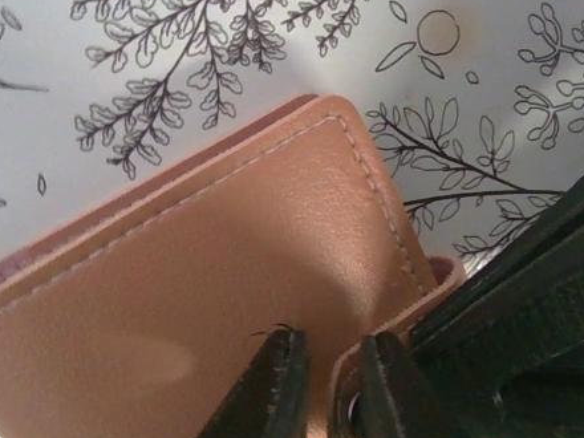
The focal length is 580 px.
Operator: How far do I shift left or right to line up with the tan-brown holder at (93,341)?
A: 1.4 inches to the left
B: 1.4 inches to the right
Robot: A
Operator: How far off is the tan-brown holder from whoever took this picture?
A: 3.4 inches
B: 15.7 inches
C: 7.3 inches
Robot: A
